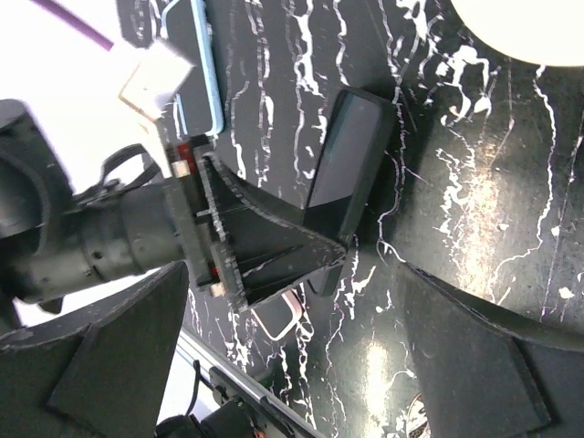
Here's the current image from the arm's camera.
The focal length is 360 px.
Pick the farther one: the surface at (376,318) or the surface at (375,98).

In this photo, of the surface at (376,318) and the surface at (375,98), the more distant one is the surface at (376,318).

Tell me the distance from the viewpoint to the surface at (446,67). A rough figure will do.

The estimated depth of the surface at (446,67) from the camera is 22 cm.

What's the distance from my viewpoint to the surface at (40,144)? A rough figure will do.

The estimated depth of the surface at (40,144) from the camera is 18 cm.

